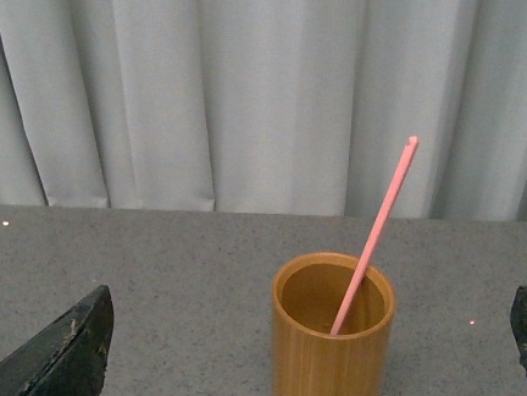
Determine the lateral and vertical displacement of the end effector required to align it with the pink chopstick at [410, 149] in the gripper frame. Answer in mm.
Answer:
right: 90, down: 70
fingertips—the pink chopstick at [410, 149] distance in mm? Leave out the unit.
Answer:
247
